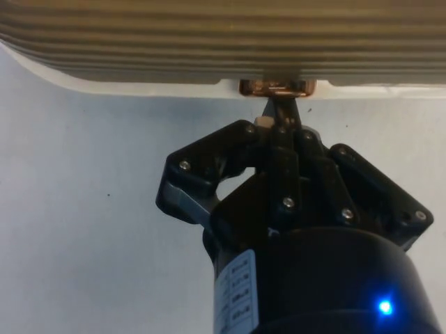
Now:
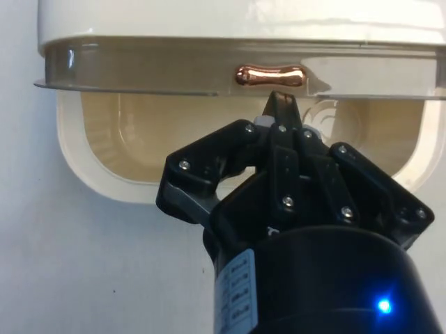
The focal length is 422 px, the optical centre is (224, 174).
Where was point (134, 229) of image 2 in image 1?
[113, 121]
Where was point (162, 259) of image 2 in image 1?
[152, 157]
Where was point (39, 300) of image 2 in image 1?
[11, 206]
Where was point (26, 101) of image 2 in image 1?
out of view
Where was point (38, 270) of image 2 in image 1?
[3, 172]
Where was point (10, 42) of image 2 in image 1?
out of view
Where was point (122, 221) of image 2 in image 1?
[97, 111]
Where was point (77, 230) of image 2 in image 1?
[40, 123]
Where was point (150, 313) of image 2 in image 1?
[146, 219]
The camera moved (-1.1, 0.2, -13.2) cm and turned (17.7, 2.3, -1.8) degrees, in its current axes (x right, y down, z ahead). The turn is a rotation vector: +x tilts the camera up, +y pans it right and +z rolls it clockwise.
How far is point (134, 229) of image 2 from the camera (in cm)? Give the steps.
In image 1: (113, 121)
Lens distortion: small
Without the rotation = (113, 121) rotated by (-17.7, -2.3, 1.8) degrees = (93, 249)
Shift in x = 93 − 134 = -41 px
Pixels from centre = 93 − 224 = -131 px
Depth = (focal length × move right − pixels from centre × move ahead) / shift = (422 × (-1.1) − (-131) × (-13.2)) / (-41) = (-464.2 − 1729.2) / (-41) = -2193.4 / (-41) = 53.5 cm
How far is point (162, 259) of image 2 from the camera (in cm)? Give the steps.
In image 1: (152, 157)
Lens distortion: small
Without the rotation = (152, 157) rotated by (-17.7, -2.3, 1.8) degrees = (130, 288)
Shift in x = 130 − 162 = -32 px
Pixels from centre = 130 − 224 = -94 px
Depth = (focal length × move right − pixels from centre × move ahead) / shift = (422 × (-1.1) − (-94) × (-13.2)) / (-32) = (-464.2 − 1240.8) / (-32) = -1705 / (-32) = 53.3 cm
